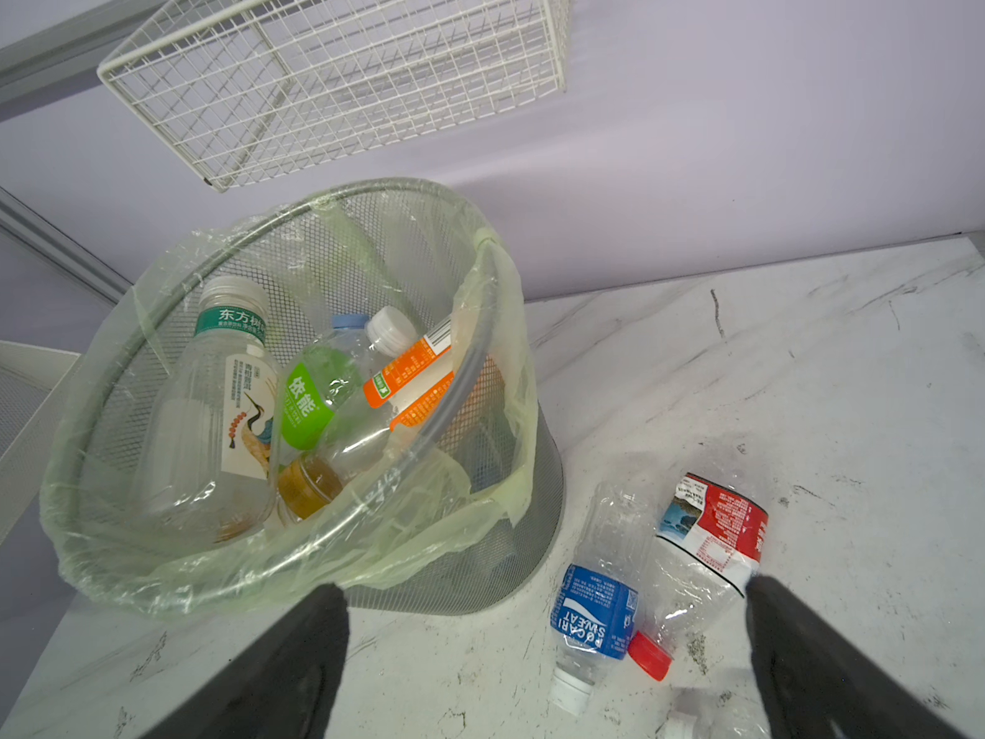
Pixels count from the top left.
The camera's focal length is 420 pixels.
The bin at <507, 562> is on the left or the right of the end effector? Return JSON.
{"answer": "left"}
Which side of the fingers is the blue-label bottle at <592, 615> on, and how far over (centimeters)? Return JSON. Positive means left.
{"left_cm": -3.8}
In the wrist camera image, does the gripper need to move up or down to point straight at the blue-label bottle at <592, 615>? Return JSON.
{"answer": "down"}
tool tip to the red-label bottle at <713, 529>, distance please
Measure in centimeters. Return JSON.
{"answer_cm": 30.5}
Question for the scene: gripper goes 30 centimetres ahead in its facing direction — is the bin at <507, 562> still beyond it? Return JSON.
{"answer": false}
